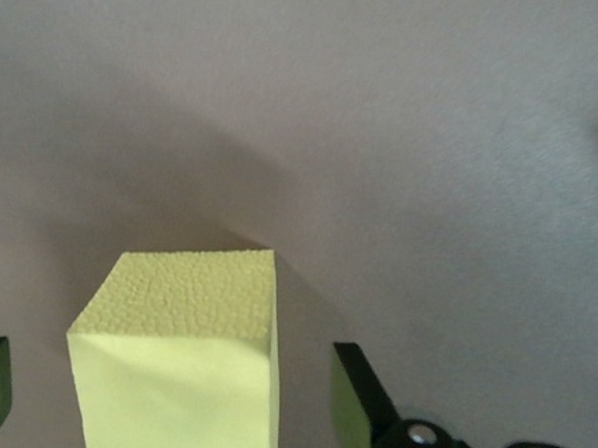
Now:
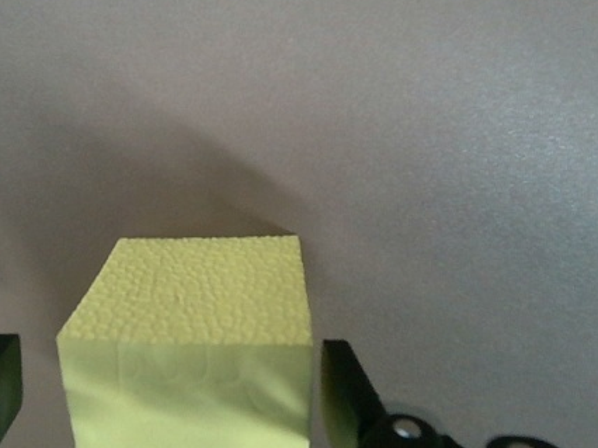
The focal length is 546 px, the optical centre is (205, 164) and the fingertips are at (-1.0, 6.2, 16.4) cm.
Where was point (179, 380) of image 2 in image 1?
[163, 370]
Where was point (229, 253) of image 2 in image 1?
[213, 265]
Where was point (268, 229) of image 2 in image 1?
[250, 244]
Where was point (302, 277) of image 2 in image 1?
[270, 284]
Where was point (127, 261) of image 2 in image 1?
[127, 272]
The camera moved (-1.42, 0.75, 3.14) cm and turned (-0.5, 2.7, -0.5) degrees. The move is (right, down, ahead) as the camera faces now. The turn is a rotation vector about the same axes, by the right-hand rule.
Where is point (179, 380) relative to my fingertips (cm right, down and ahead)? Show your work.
Match in image 1: (163, 370)
Lens distortion: small
With the camera's turn undone = (163, 370) rotated by (0.5, -2.7, 0.5) degrees = (135, 365)
Parallax in x = 135 - 179 = -44 px
Pixels from centre = 135 - 205 = -70 px
Depth = (focal length × move right - pixels from centre × move ahead) / parallax = (546 × (-1.42) - (-70) × 3.14) / (-44) = (-775.32 - (-219.8)) / (-44) = -555.52 / (-44) = 12.6 cm
Right of the camera = (x - centre x) × depth / focal length = (179 - 205) × 12.6 / 546 = -0.6 cm
Down from the camera = (y - centre y) × depth / focal length = (380 - 164) × 12.6 / 546 = 5.0 cm
From the fingertips = (right, down, depth) - fingertips = (-0.6, 5.0, 12.6) - (-1.0, 6.2, 16.4) = (0.4, -1.2, -3.8) cm
Between the fingers? maybe
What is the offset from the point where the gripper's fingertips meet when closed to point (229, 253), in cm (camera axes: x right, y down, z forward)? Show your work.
Match in image 1: (213, 265)
Lens distortion: small
With the camera's turn undone = (213, 265) rotated by (0.5, -2.7, 0.5) degrees = (186, 260)
Parallax in x = 186 - 229 = -43 px
Pixels from centre = 186 - 205 = -19 px
Depth = (focal length × move right - pixels from centre × move ahead) / parallax = (546 × (-1.42) - (-19) × 3.14) / (-43) = (-775.32 - (-59.66)) / (-43) = -715.66 / (-43) = 16.6 cm
Right of the camera = (x - centre x) × depth / focal length = (229 - 205) × 16.6 / 546 = 0.7 cm
Down from the camera = (y - centre y) × depth / focal length = (253 - 164) × 16.6 / 546 = 2.7 cm
From the fingertips = (right, down, depth) - fingertips = (0.7, 2.7, 16.6) - (-1.0, 6.2, 16.4) = (1.7, -3.5, 0.2) cm
Between the fingers? no
